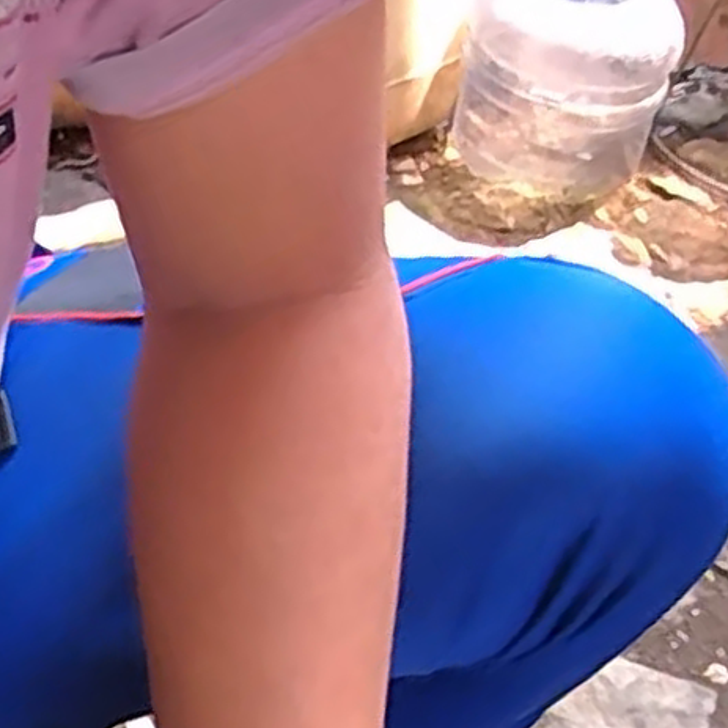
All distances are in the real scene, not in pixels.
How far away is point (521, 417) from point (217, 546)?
126mm

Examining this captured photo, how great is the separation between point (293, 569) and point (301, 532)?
11 millimetres

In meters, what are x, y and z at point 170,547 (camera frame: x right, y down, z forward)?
(-0.060, 0.056, 0.332)

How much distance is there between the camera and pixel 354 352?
323 millimetres

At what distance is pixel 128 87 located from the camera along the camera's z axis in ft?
0.850

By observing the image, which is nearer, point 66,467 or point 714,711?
point 66,467

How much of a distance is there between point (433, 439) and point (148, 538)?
112mm

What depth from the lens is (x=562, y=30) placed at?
117.3 cm

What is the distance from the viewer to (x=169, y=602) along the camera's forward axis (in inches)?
13.10

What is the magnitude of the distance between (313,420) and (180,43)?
0.379 feet

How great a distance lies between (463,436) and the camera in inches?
15.44

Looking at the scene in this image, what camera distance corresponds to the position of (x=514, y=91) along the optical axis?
1273 millimetres

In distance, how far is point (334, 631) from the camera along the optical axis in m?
0.323

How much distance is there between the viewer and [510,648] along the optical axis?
385mm

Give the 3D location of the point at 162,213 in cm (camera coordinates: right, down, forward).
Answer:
(-5.9, -4.5, 30.7)

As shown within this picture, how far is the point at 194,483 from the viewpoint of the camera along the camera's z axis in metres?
0.324

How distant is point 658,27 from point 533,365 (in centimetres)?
93.1

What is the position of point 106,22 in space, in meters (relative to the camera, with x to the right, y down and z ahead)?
(-0.060, -0.079, 0.239)

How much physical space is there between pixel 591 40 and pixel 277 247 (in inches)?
38.95
